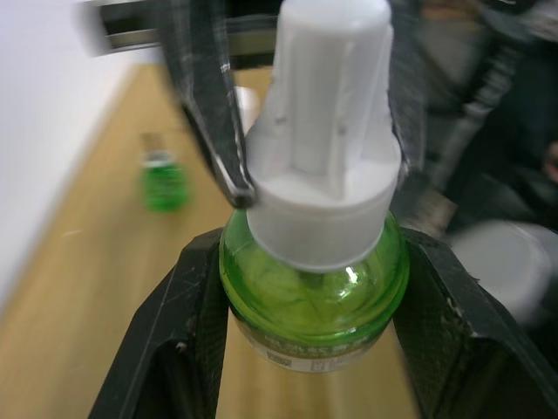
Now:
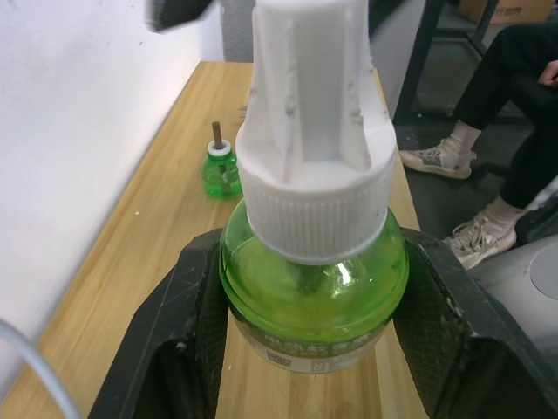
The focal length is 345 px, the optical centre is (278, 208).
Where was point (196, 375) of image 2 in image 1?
on the gripper
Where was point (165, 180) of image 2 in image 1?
[98, 195]
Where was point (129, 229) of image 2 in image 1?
[60, 251]
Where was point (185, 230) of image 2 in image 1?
[123, 247]
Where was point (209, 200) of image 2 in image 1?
[147, 214]
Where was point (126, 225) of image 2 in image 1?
[57, 248]
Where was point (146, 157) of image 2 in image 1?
[75, 172]
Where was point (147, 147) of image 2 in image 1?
[76, 161]
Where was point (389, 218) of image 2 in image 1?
on the gripper
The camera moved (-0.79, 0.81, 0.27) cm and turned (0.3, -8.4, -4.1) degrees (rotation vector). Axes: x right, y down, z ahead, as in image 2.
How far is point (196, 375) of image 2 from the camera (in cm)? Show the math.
Match in image 1: it moves with the camera, so can't triangulate
Depth ≈ 6.2 cm
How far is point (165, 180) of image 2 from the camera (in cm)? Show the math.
Match in image 1: (98, 195)
Lens distortion: small
With the camera's turn undone = (98, 195) rotated by (-0.3, 8.4, 4.1) degrees = (159, 187)
Disparity in y = 187 - 180 = 7 px, too small to triangulate
Depth ≈ 37.8 cm
